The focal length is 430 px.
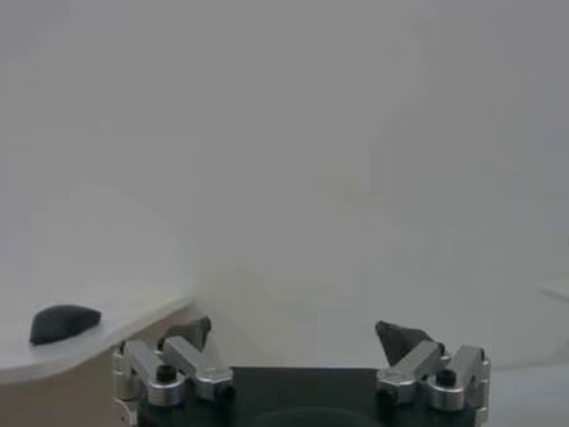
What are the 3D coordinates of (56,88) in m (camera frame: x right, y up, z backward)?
(-0.407, 0.223, -0.751)

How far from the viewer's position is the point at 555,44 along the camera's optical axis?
625 millimetres

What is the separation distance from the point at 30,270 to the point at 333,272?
569 millimetres

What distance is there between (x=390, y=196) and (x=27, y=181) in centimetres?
65.1

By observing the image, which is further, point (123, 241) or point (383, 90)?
point (123, 241)

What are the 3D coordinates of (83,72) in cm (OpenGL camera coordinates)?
(-35.3, 24.6, -74.1)

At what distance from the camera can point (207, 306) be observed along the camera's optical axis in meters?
0.74

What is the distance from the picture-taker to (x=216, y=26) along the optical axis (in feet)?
2.29

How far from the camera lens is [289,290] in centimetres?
70.9

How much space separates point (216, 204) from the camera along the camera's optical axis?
721 millimetres

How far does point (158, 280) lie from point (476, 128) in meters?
0.58

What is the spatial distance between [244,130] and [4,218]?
0.49 m

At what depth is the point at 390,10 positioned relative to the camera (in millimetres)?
656

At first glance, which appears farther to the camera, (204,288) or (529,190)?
(204,288)

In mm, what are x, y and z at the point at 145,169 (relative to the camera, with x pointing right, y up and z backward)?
(-243, 76, -738)

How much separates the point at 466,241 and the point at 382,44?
13.02 inches

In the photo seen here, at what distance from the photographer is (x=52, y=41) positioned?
0.74 m

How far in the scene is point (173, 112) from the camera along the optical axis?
2.368 feet

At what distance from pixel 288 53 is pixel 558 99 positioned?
40.9 centimetres

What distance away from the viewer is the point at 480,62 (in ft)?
2.10
